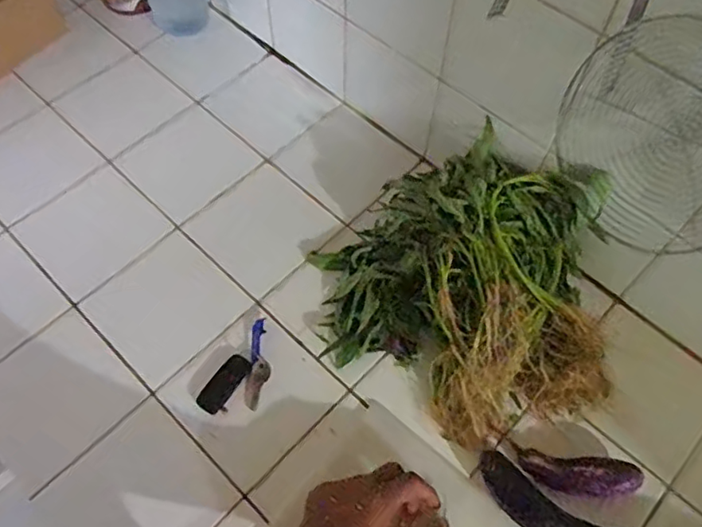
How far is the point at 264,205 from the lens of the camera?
84.5 centimetres

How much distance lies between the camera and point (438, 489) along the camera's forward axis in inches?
24.51

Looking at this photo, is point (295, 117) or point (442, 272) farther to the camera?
point (295, 117)

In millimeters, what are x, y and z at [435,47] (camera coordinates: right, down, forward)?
(97, -248, 685)

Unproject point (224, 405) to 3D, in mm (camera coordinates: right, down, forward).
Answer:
(-140, 156, 657)

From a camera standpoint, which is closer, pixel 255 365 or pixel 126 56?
pixel 255 365

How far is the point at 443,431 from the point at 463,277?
0.550 ft

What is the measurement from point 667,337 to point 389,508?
40.0 centimetres

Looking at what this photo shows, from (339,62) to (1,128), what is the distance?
48.9 cm

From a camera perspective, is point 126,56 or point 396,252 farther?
point 126,56

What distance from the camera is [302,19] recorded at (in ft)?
2.887

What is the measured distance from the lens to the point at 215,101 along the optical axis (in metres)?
0.916

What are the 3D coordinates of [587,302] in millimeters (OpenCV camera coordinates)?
(280, 47, 708)

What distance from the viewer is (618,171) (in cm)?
56.3

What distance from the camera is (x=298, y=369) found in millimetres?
672

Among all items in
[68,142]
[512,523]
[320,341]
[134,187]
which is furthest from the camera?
[68,142]

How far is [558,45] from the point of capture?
25.23 inches

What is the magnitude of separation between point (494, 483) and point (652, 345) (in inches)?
10.23

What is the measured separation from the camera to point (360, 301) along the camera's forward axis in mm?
701

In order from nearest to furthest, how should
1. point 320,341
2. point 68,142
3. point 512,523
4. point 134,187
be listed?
point 512,523 < point 320,341 < point 134,187 < point 68,142

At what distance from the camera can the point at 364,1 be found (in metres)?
0.715

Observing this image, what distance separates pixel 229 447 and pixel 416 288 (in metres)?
0.269

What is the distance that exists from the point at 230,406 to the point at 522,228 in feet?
1.247
